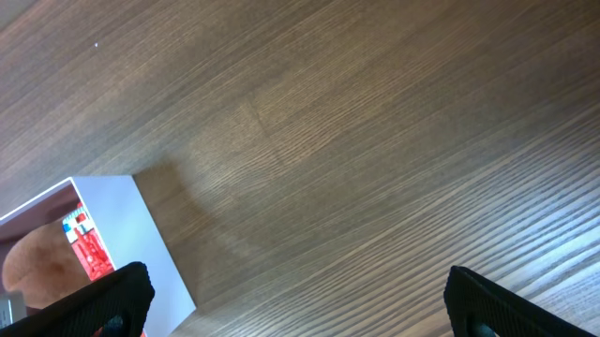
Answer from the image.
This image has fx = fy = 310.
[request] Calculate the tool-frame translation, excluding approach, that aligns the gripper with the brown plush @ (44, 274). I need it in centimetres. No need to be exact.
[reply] Left: 27 centimetres; down: 17 centimetres.
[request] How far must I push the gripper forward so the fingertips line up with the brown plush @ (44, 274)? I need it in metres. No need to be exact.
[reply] ~0.17 metres.
